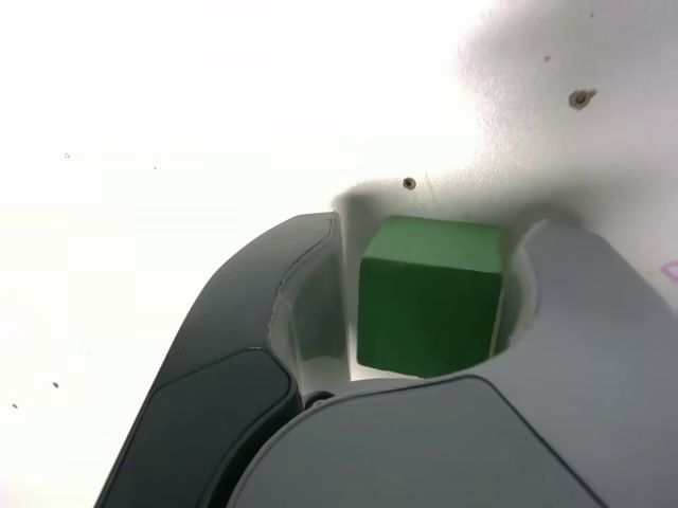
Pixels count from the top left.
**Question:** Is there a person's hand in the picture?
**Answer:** No, there isn't.

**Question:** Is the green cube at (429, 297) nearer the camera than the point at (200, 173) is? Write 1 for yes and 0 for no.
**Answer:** 1

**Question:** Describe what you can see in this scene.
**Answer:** A gripper with dark and grey fingers reaches in from the bottom of the picture, with a green block between its fingertips. Behind them is a bright white surface with a few small holes and dark specks. Part of a pink mark shows at the right edge.

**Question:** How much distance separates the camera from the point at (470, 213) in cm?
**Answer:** 14.5

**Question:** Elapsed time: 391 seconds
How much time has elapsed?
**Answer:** 391 seconds

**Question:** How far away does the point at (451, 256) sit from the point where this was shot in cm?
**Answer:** 11.8

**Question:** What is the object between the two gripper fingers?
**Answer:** It is a green block.

